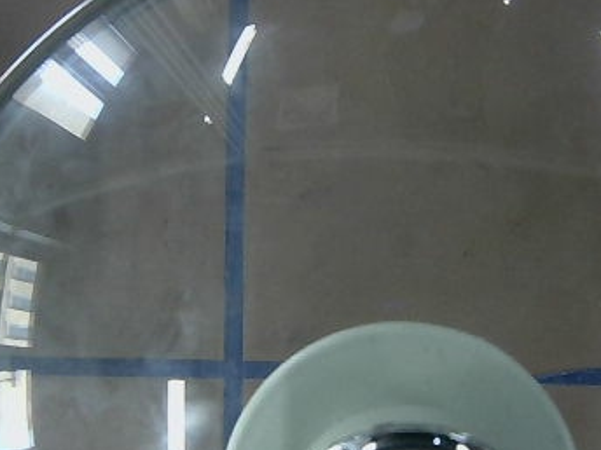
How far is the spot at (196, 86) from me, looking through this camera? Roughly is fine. around 8 in
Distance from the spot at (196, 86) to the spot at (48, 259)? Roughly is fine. around 2 in
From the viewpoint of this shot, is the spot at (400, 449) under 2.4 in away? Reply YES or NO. NO
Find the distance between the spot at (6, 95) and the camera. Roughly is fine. around 7 in
